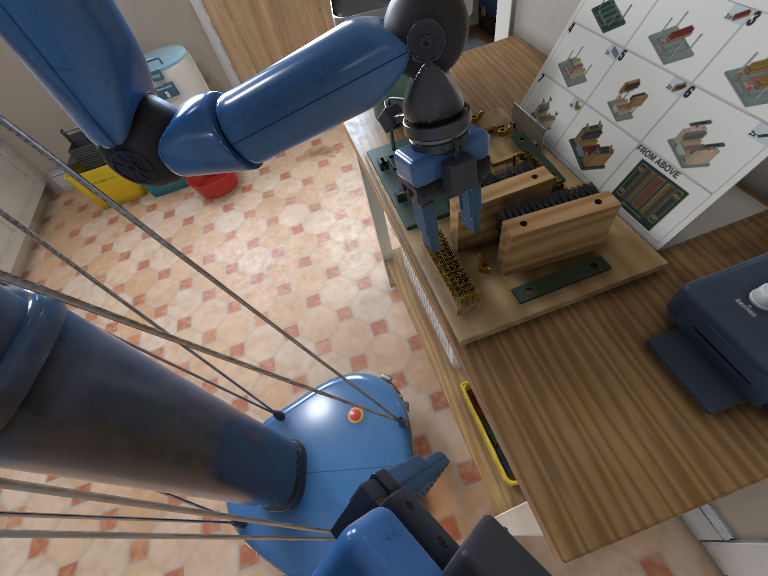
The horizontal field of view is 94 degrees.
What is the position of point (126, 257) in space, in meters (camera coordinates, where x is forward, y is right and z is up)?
(2.059, -1.472, 0.174)

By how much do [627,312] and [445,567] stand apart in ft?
1.623

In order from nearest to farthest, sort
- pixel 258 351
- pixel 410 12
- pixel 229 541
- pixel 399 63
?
pixel 410 12 < pixel 399 63 < pixel 229 541 < pixel 258 351

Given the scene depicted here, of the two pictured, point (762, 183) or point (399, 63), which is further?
point (762, 183)

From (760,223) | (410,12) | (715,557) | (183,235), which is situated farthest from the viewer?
(183,235)

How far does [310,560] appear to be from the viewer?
888mm

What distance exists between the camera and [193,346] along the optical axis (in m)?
0.379

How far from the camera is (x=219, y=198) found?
2.231 m

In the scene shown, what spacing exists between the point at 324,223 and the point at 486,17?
1.810m

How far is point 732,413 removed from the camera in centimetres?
41.2

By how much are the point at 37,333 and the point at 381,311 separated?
126.5 centimetres

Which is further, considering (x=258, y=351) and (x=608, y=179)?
(x=258, y=351)

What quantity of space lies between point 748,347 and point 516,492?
742 millimetres

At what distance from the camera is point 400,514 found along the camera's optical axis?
0.472 feet

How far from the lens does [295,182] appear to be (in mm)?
2198

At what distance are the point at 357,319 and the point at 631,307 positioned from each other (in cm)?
117.3

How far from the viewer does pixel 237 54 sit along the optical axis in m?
2.291

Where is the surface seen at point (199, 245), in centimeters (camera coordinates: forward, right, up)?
(201.6, -103.2, 23.8)

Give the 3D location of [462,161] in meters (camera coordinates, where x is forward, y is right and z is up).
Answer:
(0.366, 0.080, 0.128)

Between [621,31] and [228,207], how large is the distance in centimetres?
206.3

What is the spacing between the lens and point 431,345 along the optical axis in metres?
1.234

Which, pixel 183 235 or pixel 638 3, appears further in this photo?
pixel 183 235

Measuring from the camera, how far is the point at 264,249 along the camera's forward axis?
1.914 metres
